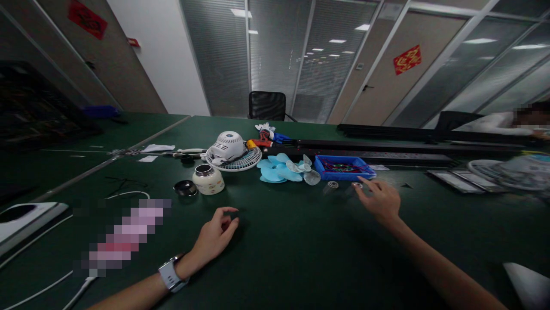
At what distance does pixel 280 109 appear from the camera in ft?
5.55

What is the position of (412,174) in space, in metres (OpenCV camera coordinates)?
(0.586, 0.101, 0.580)

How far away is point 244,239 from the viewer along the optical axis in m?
0.31

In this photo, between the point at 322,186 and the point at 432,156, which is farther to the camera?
the point at 432,156

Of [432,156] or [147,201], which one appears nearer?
[147,201]

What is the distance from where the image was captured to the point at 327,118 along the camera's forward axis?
3.08m

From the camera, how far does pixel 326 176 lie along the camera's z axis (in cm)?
49.2

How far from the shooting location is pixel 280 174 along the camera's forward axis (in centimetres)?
46.3

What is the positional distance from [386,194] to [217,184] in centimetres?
43.4

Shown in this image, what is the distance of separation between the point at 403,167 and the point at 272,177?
0.61 metres

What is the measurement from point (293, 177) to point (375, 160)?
1.378 feet

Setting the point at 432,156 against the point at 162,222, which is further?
the point at 432,156

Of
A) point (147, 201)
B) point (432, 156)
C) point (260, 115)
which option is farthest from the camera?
point (260, 115)

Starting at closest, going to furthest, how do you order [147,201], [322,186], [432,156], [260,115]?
[147,201], [322,186], [432,156], [260,115]

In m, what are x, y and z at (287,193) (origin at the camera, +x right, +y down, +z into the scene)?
(0.038, 0.158, 0.444)

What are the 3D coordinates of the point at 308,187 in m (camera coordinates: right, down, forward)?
(0.112, 0.143, 0.470)

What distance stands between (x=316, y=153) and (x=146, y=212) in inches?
22.92

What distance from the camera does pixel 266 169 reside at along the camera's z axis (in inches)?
19.10

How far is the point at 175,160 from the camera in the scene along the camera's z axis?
546 mm

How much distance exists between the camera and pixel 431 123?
2.92 metres

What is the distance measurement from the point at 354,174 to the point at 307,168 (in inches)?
7.03

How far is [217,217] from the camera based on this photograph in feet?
0.96

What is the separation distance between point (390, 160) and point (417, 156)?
15.1 cm
